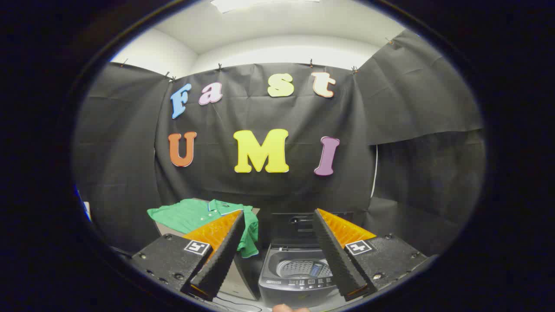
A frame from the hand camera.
- How far would I have to move to get from pixel (229, 87) to pixel (374, 95) in a straight line in mm? A rough figure will do. Write numbers in words.
- One thousand eight millimetres.
- is pixel (374, 95) further away than 300 millimetres from cam
Yes or no?
- Yes.
- How much distance separates the camera from pixel (273, 133) in mm? A rough figure will do. Write numbers in words.
- Eight hundred sixty millimetres.
- Does pixel (371, 223) or pixel (229, 87) sit farther from the camera?
- Pixel (229, 87).
